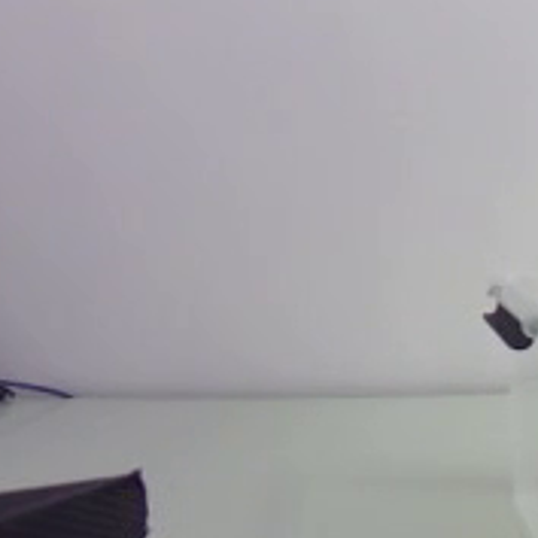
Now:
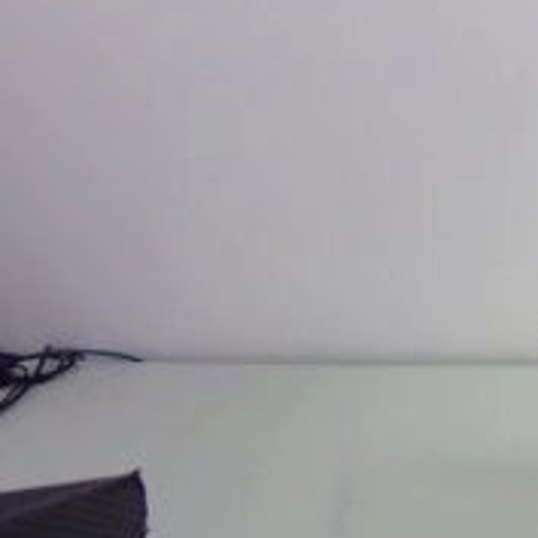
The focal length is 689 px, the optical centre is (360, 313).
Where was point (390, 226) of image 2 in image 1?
[327, 249]
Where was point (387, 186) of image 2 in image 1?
[324, 209]
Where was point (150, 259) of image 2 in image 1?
[85, 287]
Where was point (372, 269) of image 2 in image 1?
[309, 294]
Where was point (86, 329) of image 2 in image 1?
[19, 363]
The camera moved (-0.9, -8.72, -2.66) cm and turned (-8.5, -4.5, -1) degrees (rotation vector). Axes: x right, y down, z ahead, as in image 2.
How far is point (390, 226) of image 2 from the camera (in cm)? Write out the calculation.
Same point in image 1: (327, 249)
Lens distortion: small
With the camera's turn undone = (327, 249) rotated by (8.5, 4.5, 1) degrees = (383, 144)
Parallax in y = 144 − 226 = -82 px
Pixels from centre = 144 − 313 = -169 px
Depth = (focal length × move down − pixels from centre × move ahead) ÷ parallax = (689 × (-8.72) − (-169) × (-2.66)) ÷ (-82) = (-6008.08 − 449.54) ÷ (-82) = -6457.62 ÷ (-82) = 78.8 cm
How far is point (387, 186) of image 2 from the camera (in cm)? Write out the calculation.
Same point in image 1: (324, 209)
Lens distortion: small
With the camera's turn undone = (324, 209) rotated by (8.5, 4.5, 1) degrees = (381, 101)
Parallax in y = 101 − 186 = -85 px
Pixels from centre = 101 − 313 = -212 px
Depth = (focal length × move down − pixels from centre × move ahead) ÷ parallax = (689 × (-8.72) − (-212) × (-2.66)) ÷ (-85) = (-6008.08 − 563.92) ÷ (-85) = -6572 ÷ (-85) = 77.3 cm
